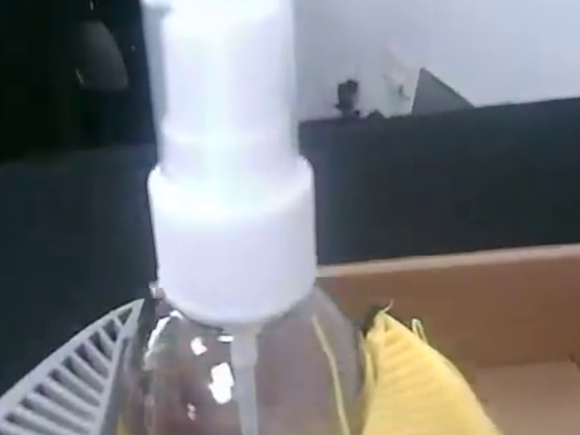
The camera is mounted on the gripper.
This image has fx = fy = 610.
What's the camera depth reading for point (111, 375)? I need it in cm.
10.0cm
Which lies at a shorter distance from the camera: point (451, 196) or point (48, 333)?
point (48, 333)
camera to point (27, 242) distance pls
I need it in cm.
29.9cm
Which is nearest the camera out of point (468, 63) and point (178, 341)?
point (178, 341)
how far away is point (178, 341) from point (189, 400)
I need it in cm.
0.9cm
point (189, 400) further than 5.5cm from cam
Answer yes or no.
yes
